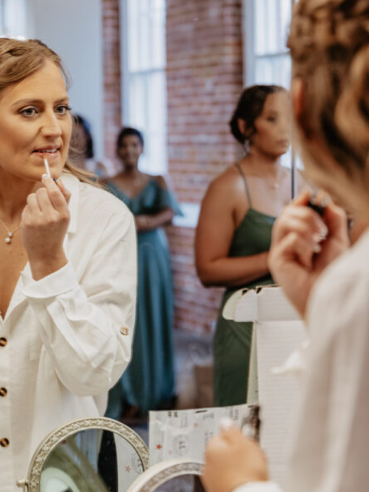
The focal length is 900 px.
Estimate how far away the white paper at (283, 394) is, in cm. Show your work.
Endpoints: (277, 321), (283, 487)
True span ~ 24.5 cm
Apparent span = sqrt((283 - 277)**2 + (487 - 321)**2) = 166 px
Distance from the camera = focal length * true span / apparent span = 900 * 24.5 / 166 = 132.8 cm
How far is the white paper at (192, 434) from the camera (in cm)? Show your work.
Endpoints: (148, 421), (248, 413)
True span ~ 16.8 cm
Apparent span = sqrt((248 - 148)**2 + (421 - 413)**2) = 100 px
Distance from the camera = focal length * true span / apparent span = 900 * 16.8 / 100 = 151.2 cm
